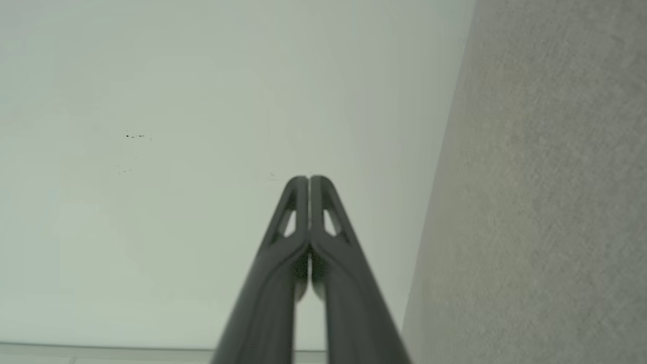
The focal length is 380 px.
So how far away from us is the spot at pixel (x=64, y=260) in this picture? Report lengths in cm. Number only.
81.9
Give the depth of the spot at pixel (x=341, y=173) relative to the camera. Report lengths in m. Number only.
0.721
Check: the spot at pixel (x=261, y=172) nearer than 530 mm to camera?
No.
